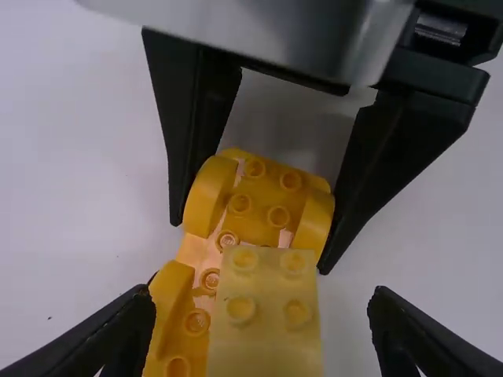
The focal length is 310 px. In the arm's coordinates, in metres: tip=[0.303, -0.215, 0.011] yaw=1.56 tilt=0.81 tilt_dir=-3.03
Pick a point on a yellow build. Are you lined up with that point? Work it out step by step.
Yellow build: at (262, 205)
Spot straight below the gripper: (259, 302)
Offset right in the picture ≈ 0.000 m
Offset up in the picture ≈ 0.037 m
Picture right, in the arm's axes = (cos(yaw), sin(yaw)) = (cos(1.56), sin(1.56)) = (0.011, 1.000)
Picture up, in the arm's axes = (-sin(yaw), cos(yaw)) = (-1.000, 0.011)
Move = offset right × picture right + offset up × picture up = 0.000 × (0.011, 1.000) + 0.037 × (-1.000, 0.011) = (-0.037, 0.000) m
New position = tip + move = (0.303, -0.215) + (-0.037, 0.000) = (0.266, -0.215) m
Distance to move = √((-0.037)² + 0.000²) = 0.037 m
Lined up (within 0.02 m)? 0.037 ≥ 0.02, so no
